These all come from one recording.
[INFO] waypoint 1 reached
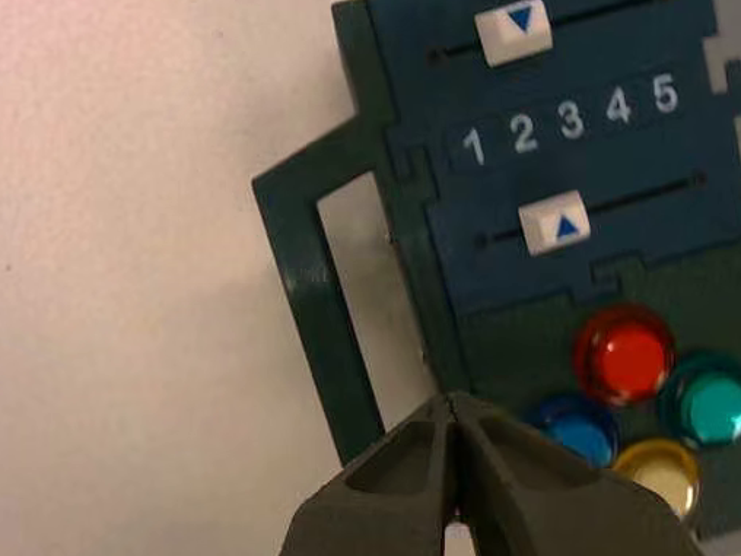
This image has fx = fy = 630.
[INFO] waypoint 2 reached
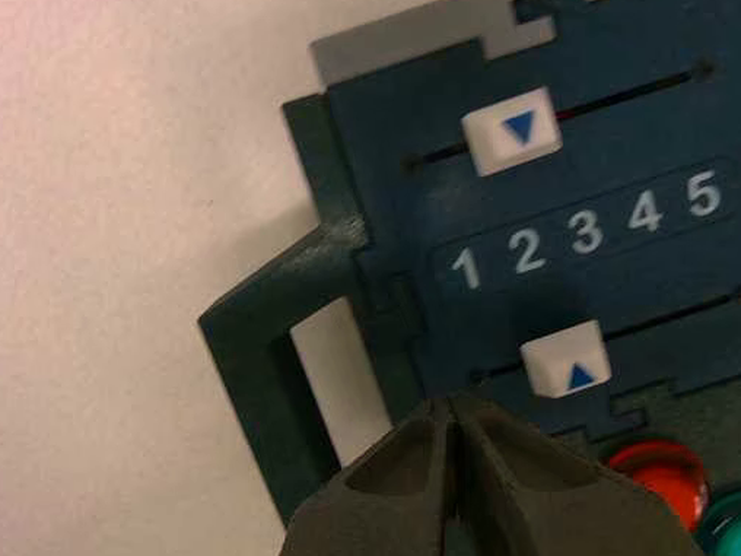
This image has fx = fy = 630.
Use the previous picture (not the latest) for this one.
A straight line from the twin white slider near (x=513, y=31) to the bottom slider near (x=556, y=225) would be 53 mm long.
